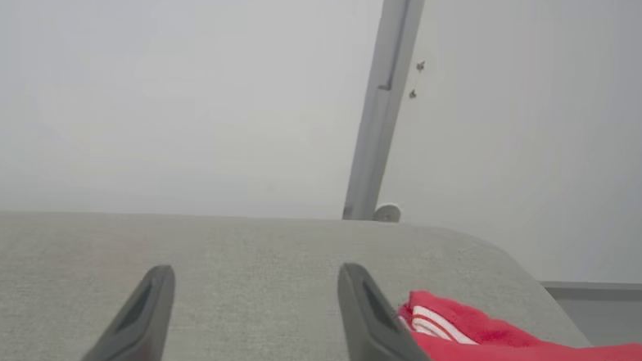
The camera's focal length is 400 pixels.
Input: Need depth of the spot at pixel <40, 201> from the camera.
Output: Approximately 0.53 meters.
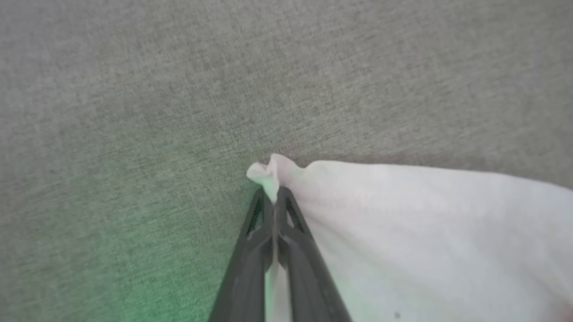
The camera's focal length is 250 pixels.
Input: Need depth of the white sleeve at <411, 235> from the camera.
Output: Approximately 0.10 meters.
